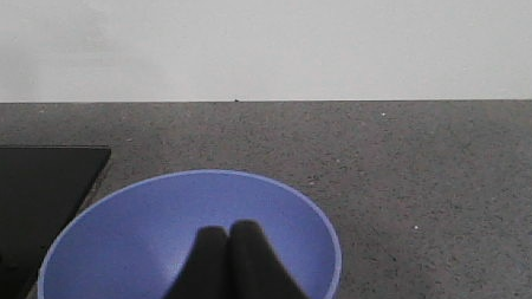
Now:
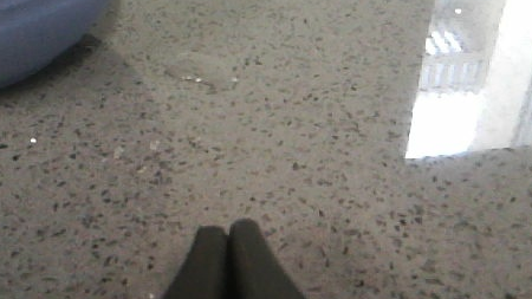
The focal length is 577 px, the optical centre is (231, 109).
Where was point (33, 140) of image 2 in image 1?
out of view
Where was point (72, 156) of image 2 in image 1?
out of view
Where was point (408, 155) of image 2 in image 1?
out of view
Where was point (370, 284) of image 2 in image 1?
out of view
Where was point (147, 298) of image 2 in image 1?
out of view
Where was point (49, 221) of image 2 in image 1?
out of view
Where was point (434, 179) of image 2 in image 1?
out of view
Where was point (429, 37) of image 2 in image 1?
out of view
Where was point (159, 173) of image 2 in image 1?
out of view
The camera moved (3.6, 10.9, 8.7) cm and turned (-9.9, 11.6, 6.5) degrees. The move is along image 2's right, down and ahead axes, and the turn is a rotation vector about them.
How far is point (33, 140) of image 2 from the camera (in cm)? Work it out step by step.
Same point in image 1: out of view, so can't triangulate
Depth ~ 20.1 cm
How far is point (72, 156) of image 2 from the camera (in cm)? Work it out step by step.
Same point in image 1: out of view, so can't triangulate
Depth ~ 19.3 cm
